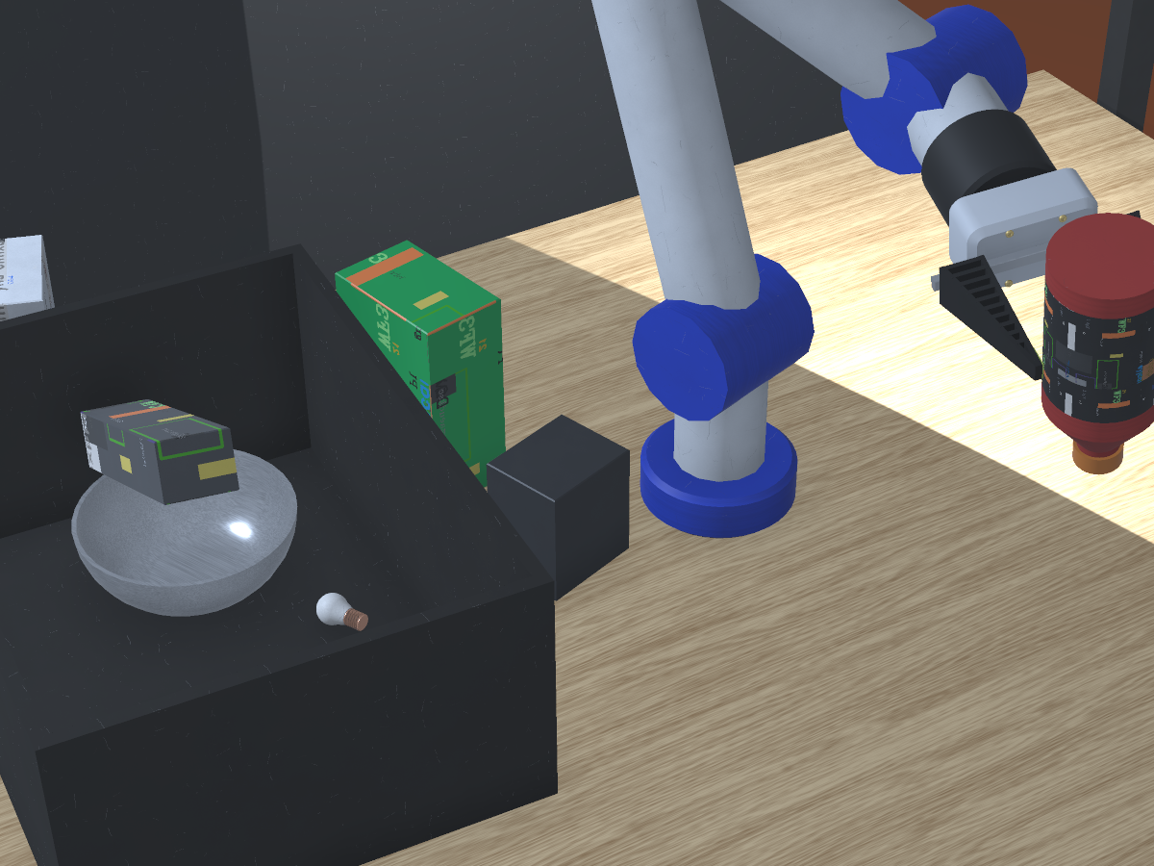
farther from camera: the spot at (233, 147) or the bowl at (187, 541)? The spot at (233, 147)
i need the depth for the box at (565, 498)
(in meters) Approx. 1.5m
Need depth of the spot at (41, 502) from the camera. (in meters) Approx. 1.6m
Camera-to-bulb at (339, 612) range in meters? Approx. 1.5m
